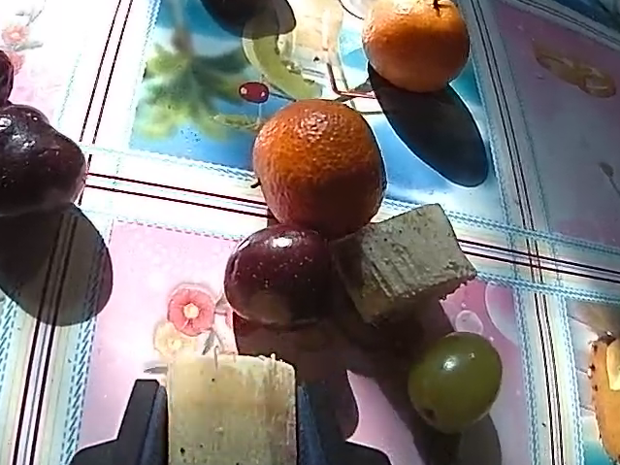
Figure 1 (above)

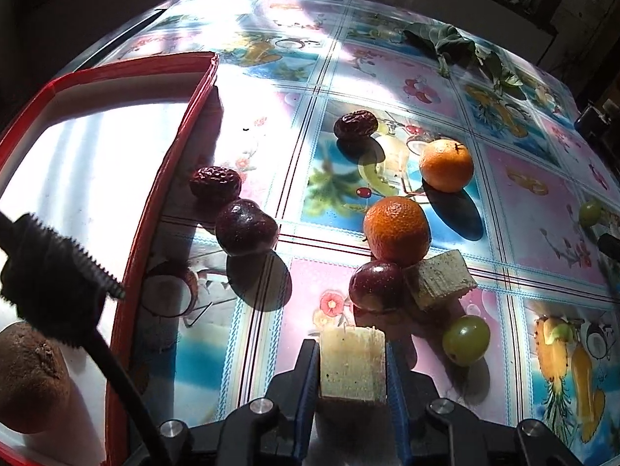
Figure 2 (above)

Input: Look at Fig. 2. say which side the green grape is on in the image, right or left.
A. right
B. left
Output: A
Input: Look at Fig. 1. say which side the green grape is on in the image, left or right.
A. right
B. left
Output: A
